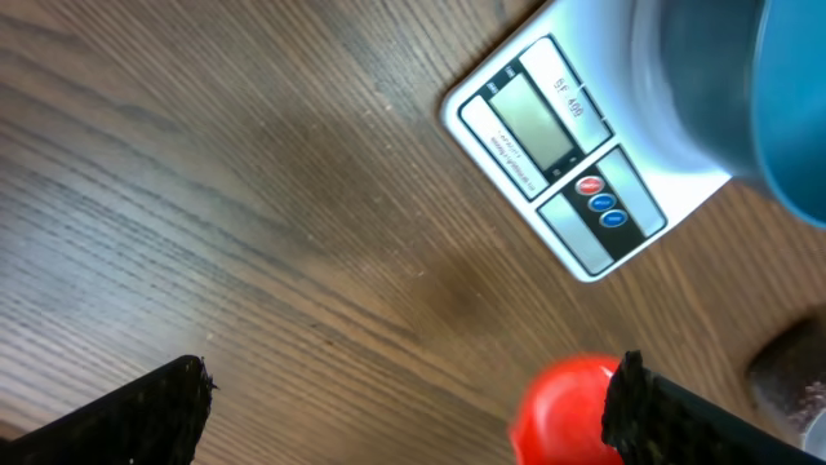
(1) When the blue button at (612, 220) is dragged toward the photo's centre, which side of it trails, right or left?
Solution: right
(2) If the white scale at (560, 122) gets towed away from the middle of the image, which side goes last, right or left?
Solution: left
